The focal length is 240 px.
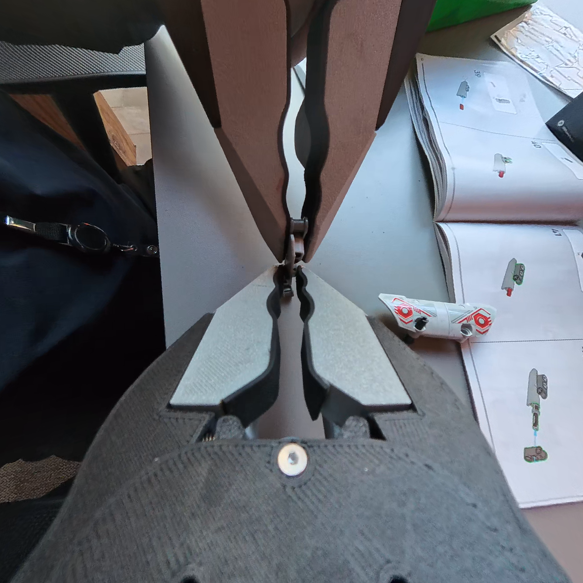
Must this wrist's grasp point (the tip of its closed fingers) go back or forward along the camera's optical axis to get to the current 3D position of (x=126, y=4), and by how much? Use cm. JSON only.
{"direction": "forward", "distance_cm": 3.0}

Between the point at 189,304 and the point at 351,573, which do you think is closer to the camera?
the point at 351,573

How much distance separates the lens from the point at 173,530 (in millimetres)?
41

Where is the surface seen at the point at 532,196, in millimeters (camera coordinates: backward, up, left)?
(-191, 74, -188)

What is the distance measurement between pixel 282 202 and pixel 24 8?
26.9cm

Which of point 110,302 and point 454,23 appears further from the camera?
point 454,23

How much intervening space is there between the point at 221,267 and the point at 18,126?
208 millimetres

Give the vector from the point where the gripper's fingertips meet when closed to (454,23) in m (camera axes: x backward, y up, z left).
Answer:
(-0.111, 0.275, -0.177)

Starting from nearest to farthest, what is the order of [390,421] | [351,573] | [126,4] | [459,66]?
[351,573] → [390,421] → [126,4] → [459,66]

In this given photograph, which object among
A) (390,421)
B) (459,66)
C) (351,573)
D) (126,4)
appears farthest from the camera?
(459,66)

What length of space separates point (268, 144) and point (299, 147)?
0.176 feet

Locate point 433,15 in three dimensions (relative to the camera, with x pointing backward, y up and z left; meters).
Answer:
(-0.245, 0.276, -0.142)

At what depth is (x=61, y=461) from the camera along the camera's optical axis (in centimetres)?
72.0

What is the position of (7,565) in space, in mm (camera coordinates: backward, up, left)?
(-177, -198, 206)

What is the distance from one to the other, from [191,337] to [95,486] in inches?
1.68

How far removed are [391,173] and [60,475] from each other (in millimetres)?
1107

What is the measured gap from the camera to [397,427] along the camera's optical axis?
59 millimetres

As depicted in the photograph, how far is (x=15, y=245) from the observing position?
0.570ft

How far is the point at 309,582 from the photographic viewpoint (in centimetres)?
3.6

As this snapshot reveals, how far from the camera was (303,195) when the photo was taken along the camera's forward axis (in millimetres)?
198

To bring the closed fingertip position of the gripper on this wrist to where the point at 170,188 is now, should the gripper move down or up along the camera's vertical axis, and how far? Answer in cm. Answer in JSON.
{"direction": "up", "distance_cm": 6.6}

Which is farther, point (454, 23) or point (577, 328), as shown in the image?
point (454, 23)

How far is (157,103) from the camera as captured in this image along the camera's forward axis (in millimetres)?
208

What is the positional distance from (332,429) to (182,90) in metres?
0.294

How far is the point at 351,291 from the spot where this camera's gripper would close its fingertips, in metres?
0.053

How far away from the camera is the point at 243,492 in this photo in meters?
0.045

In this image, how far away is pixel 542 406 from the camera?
167 mm
